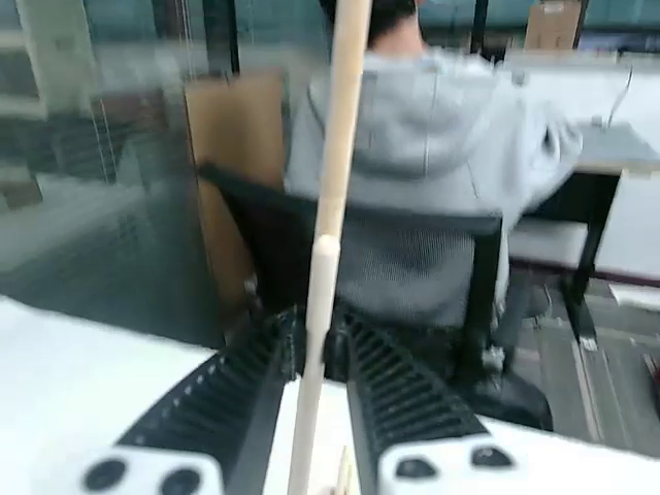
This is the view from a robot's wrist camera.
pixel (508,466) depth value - 0.074 m.
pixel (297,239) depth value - 0.762 m.
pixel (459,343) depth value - 0.809 m.
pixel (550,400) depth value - 1.475 m.
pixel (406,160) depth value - 0.695 m.
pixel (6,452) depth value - 0.436 m.
